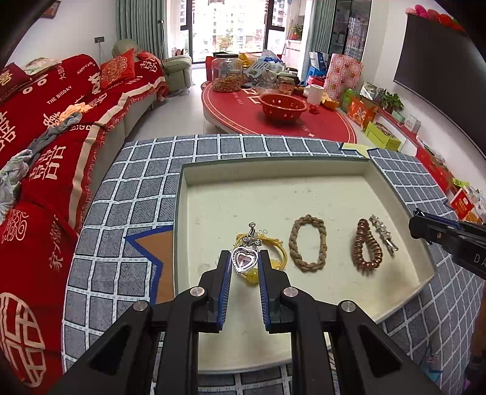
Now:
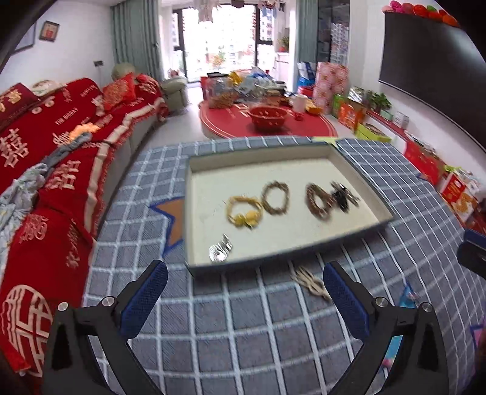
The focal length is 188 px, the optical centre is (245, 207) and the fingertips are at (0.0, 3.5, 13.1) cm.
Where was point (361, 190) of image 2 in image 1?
[402, 229]
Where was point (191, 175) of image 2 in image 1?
[185, 191]
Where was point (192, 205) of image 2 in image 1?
[186, 243]
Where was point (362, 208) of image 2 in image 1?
[405, 260]
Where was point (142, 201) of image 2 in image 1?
[118, 228]
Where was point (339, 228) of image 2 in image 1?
[389, 300]
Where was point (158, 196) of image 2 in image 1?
[139, 222]
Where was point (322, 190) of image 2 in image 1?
[370, 235]
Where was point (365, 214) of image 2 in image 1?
[409, 271]
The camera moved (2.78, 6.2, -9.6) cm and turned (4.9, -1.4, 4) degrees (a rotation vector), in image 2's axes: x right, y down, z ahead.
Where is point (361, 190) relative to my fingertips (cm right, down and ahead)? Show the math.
Match in image 1: (402, 229)
Lens distortion: too large to triangulate
Estimated depth: about 28.9 cm
Right of the camera: about 20.7 cm
Down from the camera: about -3.2 cm
Offset = (right, down, depth) - fingertips = (20.7, -3.2, 28.9) - (0.0, 3.5, 13.1) = (20.7, -6.7, 15.8) cm
Between the fingers? no
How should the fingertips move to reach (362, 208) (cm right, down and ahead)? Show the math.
Match in image 1: (405, 260)
Lens distortion: too large to triangulate
Estimated depth: about 26.9 cm
Right of the camera: about 19.5 cm
Down from the camera: about 0.1 cm
Offset = (right, down, depth) - fingertips = (19.5, 0.1, 26.9) - (0.0, 3.5, 13.1) = (19.5, -3.4, 13.8) cm
Between the fingers? no
